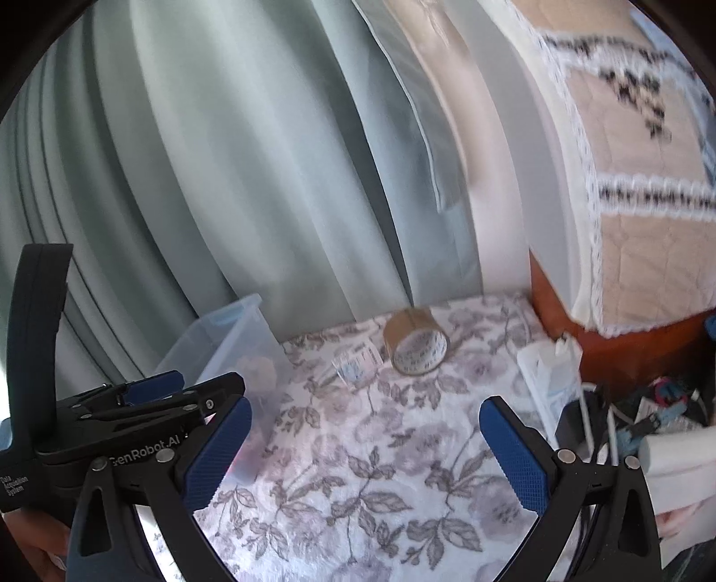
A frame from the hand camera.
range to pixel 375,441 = 12.8 in
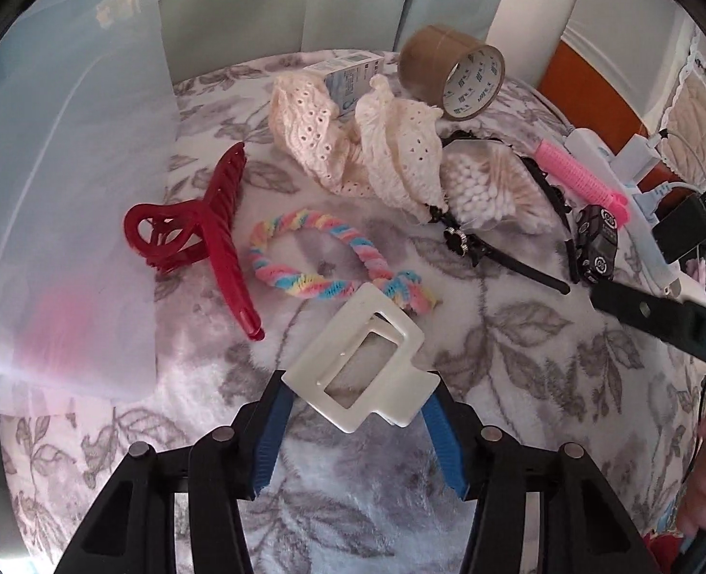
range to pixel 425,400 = 3.9 in
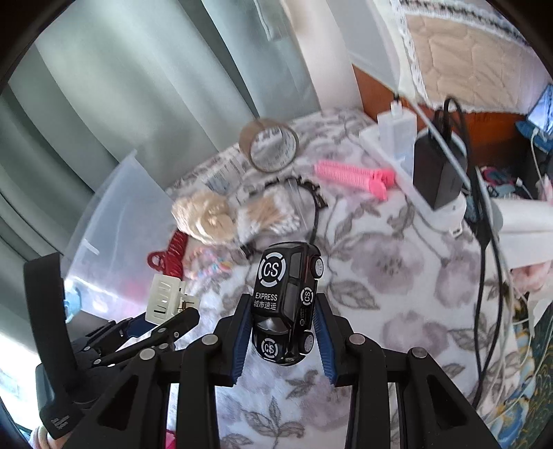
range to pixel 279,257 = 4.3 in
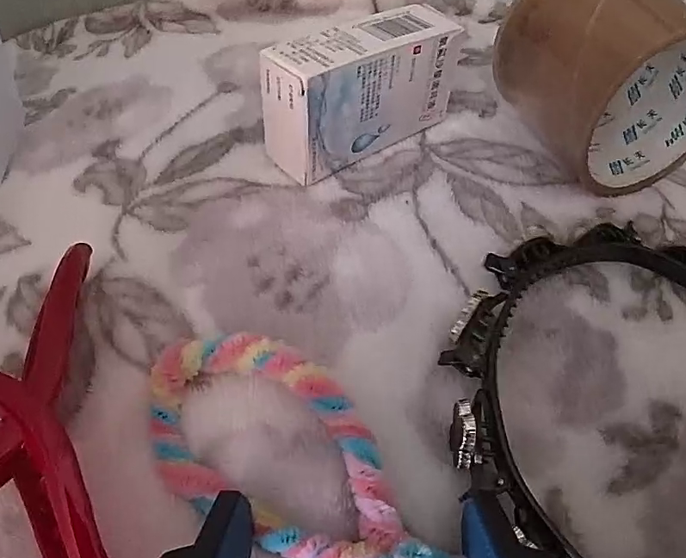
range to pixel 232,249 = 6.6 in
